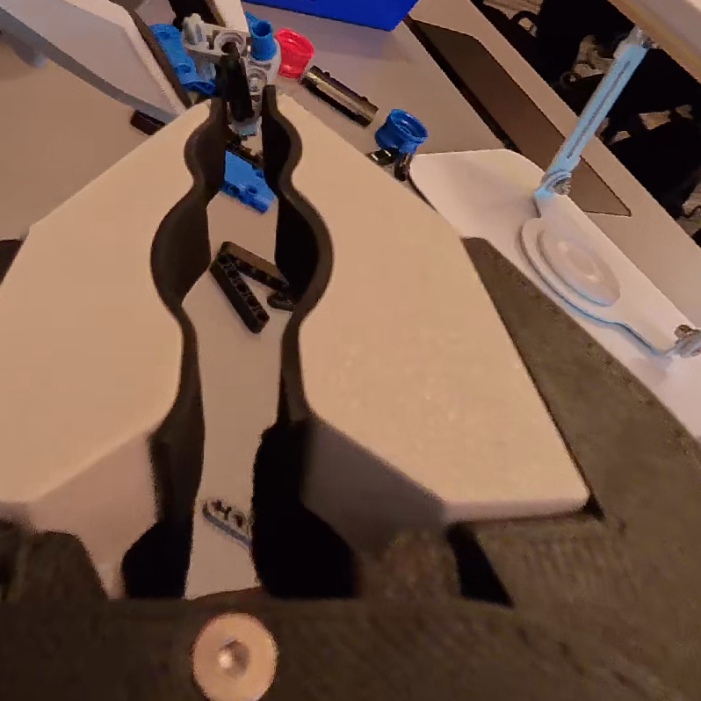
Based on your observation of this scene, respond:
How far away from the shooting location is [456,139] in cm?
53.9

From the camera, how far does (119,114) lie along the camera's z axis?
34.1cm

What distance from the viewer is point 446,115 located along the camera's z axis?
0.556 meters

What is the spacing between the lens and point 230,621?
2.27 inches

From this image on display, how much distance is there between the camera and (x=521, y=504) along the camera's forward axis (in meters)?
0.072

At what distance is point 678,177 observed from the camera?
2.102 meters

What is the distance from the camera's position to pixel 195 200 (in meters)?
0.098

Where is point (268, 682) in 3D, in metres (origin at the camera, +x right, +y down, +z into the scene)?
(-0.006, 0.022, 0.057)

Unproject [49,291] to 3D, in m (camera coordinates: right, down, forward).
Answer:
(-0.036, -0.007, 0.082)

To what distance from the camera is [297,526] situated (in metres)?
0.255
